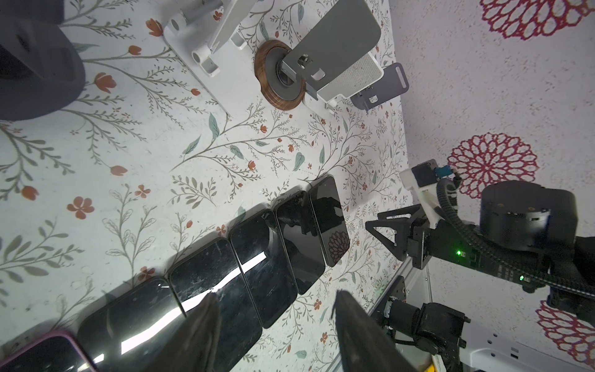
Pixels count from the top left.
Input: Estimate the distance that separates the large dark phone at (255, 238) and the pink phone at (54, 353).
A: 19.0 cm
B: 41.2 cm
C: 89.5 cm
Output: A: 19.0 cm
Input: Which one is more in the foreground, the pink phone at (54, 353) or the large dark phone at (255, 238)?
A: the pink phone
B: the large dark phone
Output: A: the pink phone
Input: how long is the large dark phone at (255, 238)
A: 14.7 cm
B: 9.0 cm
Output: A: 14.7 cm
